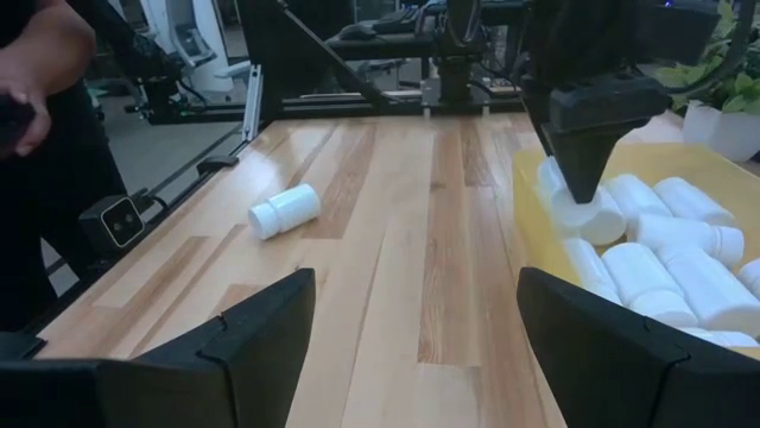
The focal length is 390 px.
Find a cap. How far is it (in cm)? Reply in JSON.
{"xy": [263, 214], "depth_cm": 39.3}
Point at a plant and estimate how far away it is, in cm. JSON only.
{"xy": [732, 95], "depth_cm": 43.7}
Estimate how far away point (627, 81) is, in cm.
21.1
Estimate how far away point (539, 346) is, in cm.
9.3
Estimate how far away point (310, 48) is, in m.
0.72
